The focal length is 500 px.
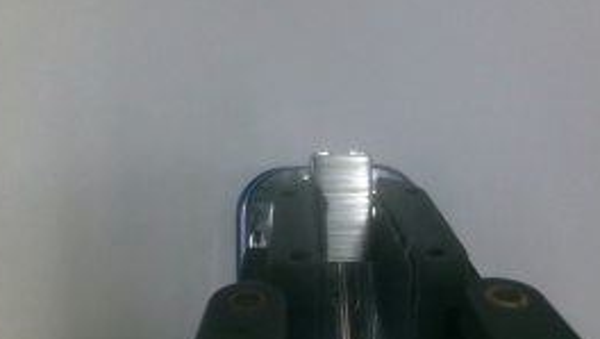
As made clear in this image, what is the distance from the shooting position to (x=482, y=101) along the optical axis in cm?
16.9

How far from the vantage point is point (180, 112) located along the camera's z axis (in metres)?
0.168

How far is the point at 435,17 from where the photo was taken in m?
0.180

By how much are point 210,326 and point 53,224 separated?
0.374 feet

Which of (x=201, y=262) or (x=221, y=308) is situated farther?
(x=201, y=262)

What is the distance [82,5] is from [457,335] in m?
0.172

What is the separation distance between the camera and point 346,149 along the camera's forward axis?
164 millimetres

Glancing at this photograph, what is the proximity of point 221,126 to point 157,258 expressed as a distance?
0.048m

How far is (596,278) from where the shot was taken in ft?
0.493

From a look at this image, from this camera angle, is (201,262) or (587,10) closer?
(201,262)

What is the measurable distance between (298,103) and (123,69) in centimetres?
6.2

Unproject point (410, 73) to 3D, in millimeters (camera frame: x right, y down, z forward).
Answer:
(38, -33, 173)

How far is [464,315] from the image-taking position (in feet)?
0.222

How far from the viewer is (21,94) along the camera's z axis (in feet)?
0.560

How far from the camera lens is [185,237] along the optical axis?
0.508 ft

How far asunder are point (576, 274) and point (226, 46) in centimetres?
13.7

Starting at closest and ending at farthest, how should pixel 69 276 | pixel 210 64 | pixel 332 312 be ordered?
pixel 332 312 → pixel 69 276 → pixel 210 64

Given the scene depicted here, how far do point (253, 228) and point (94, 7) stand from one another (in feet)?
0.352

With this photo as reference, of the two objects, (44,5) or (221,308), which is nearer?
(221,308)

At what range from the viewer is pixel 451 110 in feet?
0.552

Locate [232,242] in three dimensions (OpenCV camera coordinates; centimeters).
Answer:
(-2.1, 2.3, 15.5)

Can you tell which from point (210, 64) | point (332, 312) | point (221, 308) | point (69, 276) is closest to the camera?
point (221, 308)

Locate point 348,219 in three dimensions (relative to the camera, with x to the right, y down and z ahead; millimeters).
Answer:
(10, 10, 100)
